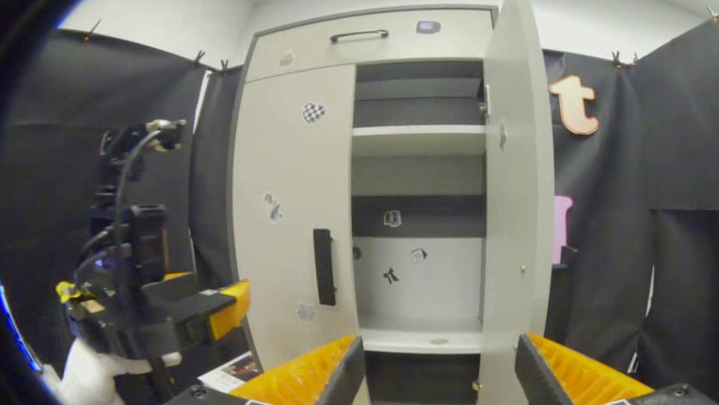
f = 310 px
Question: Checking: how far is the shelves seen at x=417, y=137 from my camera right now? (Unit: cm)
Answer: It's 53.5 cm away.

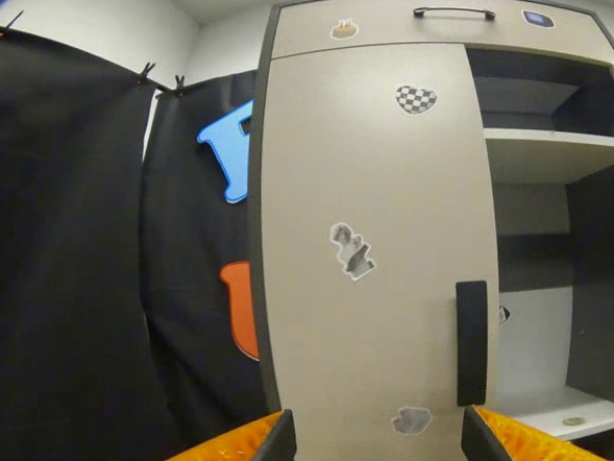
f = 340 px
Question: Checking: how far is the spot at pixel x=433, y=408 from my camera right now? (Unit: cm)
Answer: It's 29.2 cm away.

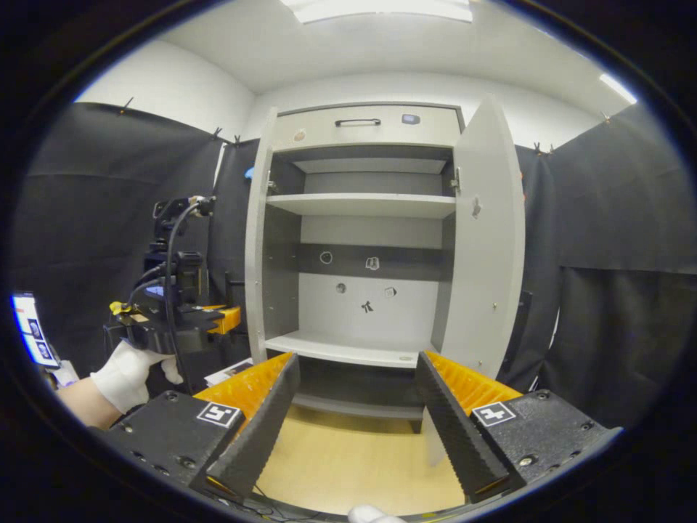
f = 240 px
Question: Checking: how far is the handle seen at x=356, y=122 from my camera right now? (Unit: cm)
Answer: It's 51.9 cm away.

